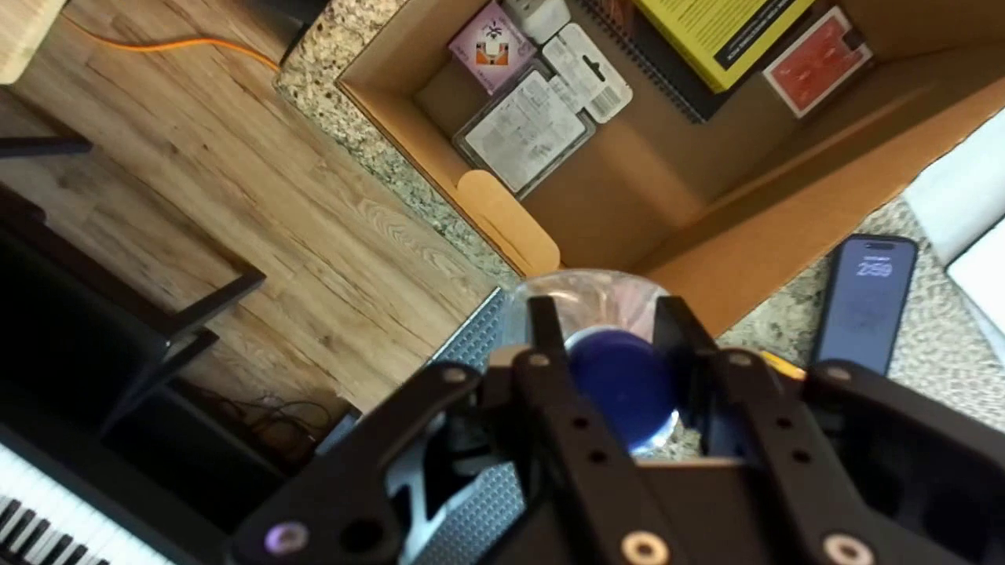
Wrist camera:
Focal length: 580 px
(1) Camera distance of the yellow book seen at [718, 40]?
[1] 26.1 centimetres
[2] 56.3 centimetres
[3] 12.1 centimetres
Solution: 2
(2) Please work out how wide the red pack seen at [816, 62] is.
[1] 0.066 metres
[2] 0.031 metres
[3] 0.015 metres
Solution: 1
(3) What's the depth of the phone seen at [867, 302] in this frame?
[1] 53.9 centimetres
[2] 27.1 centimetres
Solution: 1
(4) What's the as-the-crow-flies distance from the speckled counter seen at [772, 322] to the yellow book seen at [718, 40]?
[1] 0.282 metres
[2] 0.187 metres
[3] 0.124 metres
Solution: 1
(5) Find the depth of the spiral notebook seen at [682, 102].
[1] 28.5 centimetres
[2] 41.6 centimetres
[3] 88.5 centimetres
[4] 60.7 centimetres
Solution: 4
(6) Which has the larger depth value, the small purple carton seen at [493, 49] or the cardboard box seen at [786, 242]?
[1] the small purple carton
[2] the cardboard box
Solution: 1
